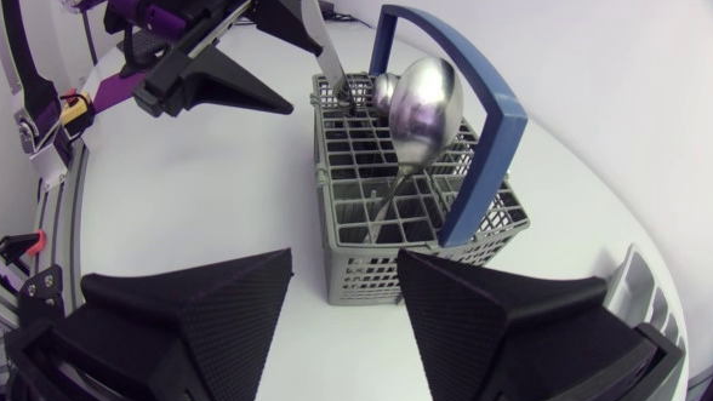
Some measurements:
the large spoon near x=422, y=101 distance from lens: 13.8 cm
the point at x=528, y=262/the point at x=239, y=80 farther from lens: the point at x=528, y=262
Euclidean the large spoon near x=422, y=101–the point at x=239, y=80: 11.4 cm
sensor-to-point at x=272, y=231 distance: 28.7 cm
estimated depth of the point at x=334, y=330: 22.9 cm
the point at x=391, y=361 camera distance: 21.5 cm
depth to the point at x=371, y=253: 16.0 cm
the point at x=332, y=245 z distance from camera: 15.7 cm
